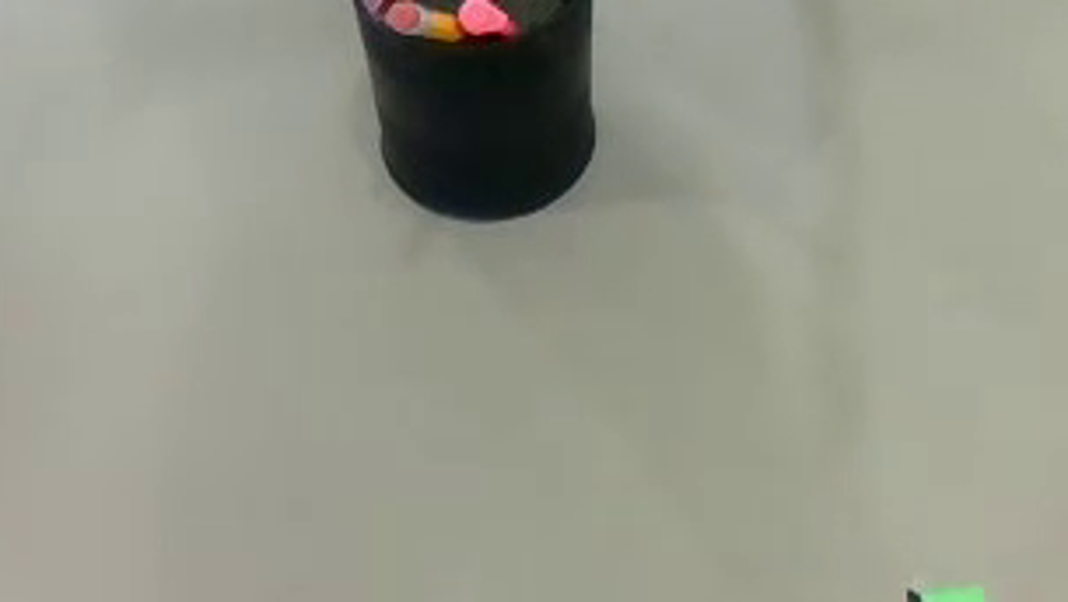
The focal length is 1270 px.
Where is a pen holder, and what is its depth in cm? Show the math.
Position in the image: (484, 117)
Endpoints: (365, 42), (590, 42)
Span in the image = 590 - 365 = 225 px
True span: about 7.2 cm
Distance from the camera = focal length * true span / span in the image = 1270 * 7.2 / 225 = 40.6 cm
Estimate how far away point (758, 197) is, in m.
0.464
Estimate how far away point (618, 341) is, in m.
0.438
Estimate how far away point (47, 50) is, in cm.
51.2
